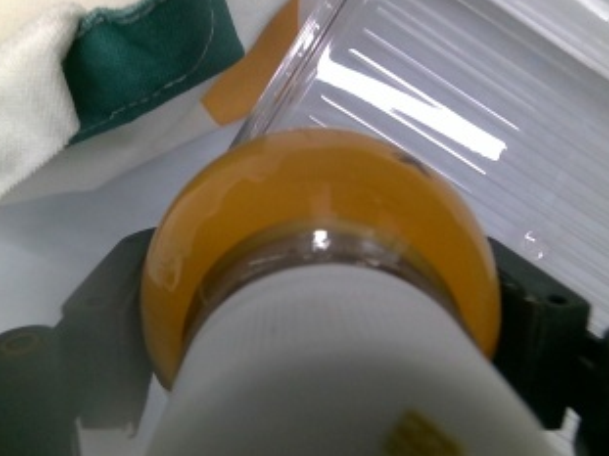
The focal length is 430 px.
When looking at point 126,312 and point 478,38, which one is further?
point 478,38

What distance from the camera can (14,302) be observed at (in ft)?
0.66

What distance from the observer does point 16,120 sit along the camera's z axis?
0.09m

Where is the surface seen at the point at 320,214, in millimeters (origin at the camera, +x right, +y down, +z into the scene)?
(2, -2, 72)

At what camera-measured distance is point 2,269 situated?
0.20 meters

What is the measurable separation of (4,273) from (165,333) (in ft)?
0.57

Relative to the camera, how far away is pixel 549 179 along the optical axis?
0.20m

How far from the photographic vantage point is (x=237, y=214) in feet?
0.24

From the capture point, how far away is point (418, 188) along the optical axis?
76mm

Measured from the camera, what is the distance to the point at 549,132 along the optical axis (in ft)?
0.65

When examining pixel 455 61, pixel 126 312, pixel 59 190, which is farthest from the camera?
pixel 455 61

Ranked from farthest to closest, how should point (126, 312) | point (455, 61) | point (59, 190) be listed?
point (455, 61) > point (59, 190) > point (126, 312)

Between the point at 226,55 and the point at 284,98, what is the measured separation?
0.07 metres

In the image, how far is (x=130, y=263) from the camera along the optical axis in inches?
3.37

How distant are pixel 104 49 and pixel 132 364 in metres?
0.07

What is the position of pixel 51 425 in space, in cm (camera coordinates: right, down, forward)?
(-3.1, 2.5, 5.0)

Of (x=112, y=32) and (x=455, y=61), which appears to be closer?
(x=112, y=32)

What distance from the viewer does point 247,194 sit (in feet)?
0.24

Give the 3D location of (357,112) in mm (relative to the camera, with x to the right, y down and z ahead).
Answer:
(23, -51, 191)

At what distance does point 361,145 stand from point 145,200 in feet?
0.48

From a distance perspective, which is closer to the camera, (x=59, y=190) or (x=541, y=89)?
(x=59, y=190)

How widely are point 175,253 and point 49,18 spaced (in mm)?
59

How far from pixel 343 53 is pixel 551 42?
87 mm
